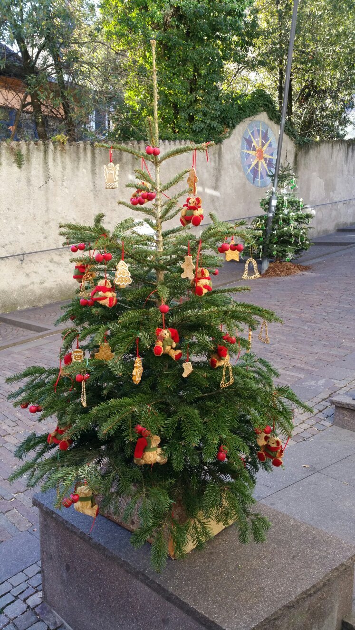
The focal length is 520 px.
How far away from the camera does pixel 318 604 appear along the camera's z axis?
2.36m

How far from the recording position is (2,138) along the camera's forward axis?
497 inches

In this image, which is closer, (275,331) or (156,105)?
(156,105)

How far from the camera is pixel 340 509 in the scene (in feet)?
12.8

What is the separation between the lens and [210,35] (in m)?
14.6

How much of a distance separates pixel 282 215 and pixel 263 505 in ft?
37.7

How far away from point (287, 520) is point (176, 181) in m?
1.90

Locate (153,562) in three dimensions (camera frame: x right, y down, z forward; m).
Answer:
(-0.10, 1.03, 2.14)

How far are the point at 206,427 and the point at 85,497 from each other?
63 cm

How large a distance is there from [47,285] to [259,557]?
10.1m

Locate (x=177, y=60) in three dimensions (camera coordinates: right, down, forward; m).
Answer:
(-0.01, -7.12, 14.42)

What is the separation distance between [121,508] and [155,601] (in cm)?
48

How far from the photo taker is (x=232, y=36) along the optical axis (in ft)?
49.9

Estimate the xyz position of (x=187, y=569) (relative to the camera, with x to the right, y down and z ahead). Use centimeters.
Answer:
(4, 117, 236)

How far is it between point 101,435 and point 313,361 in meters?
5.59

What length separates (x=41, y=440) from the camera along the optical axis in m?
2.78

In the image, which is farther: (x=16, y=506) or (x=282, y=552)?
(x=16, y=506)

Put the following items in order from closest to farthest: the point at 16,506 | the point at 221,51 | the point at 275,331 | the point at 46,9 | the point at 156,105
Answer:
the point at 156,105 → the point at 16,506 → the point at 275,331 → the point at 46,9 → the point at 221,51

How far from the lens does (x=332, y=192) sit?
20.8 m

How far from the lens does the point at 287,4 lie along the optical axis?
56.5ft

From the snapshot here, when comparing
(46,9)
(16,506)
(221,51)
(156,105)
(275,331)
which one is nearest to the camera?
(156,105)

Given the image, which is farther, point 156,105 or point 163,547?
point 156,105

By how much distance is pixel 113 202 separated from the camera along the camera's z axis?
1272cm
